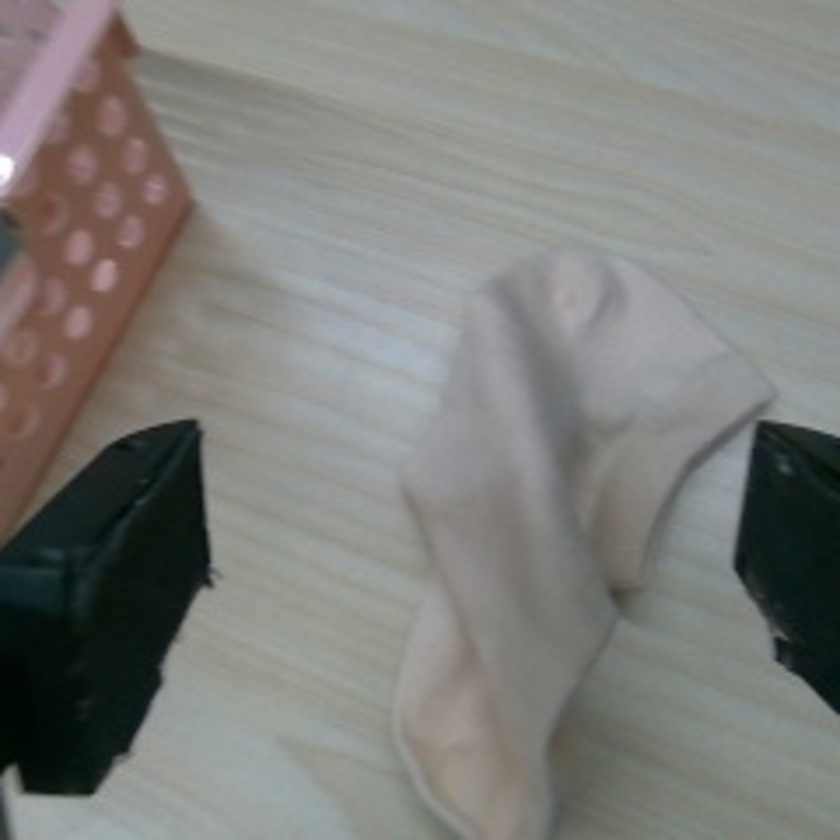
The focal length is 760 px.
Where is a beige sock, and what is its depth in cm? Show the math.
Location: (600, 390)
Endpoints: (410, 766), (656, 282)
Span in pixels = √((656 - 410)² + (766 - 282)²) = 543 px
Actual span ≈ 14.4 cm
Distance = focal length · actual span / span in pixels = 760 · 14.4 / 543 = 20.2 cm
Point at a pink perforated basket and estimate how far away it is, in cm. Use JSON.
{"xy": [47, 92], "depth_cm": 15.4}
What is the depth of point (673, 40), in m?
0.246
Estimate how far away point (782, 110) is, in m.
0.233
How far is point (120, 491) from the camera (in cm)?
7.7
